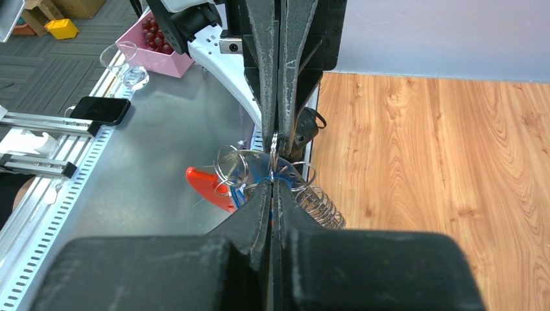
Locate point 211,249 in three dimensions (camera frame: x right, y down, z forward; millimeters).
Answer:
(-7, 12, 34)

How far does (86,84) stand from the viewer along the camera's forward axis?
77.89 inches

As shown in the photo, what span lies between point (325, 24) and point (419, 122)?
511 mm

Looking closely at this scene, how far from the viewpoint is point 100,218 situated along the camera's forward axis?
54.8 cm

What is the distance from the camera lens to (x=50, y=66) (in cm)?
213.6

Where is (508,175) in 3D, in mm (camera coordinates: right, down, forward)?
(435, 41, 507)

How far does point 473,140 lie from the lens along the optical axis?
55.1cm

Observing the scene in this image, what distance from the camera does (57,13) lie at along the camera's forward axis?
232.3cm

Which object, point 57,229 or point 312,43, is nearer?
point 312,43

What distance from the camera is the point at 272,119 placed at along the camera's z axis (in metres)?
0.125

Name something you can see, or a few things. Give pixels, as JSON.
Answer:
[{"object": "red clip", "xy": [205, 186]}, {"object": "wire coil", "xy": [319, 206]}]

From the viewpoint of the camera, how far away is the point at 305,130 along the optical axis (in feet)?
1.488

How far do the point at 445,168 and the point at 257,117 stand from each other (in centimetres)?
37.4

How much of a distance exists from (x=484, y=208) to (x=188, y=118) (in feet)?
2.035

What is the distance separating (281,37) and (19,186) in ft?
2.845

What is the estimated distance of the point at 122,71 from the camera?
734 mm

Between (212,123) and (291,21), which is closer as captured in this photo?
(291,21)

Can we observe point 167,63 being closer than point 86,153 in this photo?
No
